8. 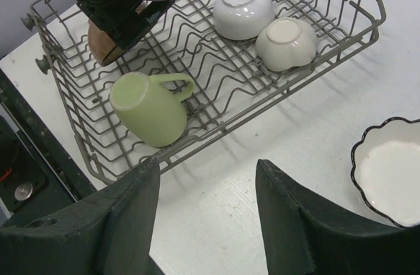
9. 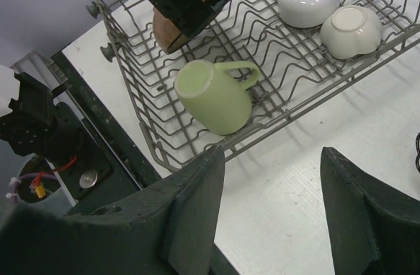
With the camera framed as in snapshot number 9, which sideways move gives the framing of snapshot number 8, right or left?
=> Right.
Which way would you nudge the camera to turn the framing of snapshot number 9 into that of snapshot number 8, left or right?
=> Right.
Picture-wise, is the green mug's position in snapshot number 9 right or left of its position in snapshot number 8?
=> Right.
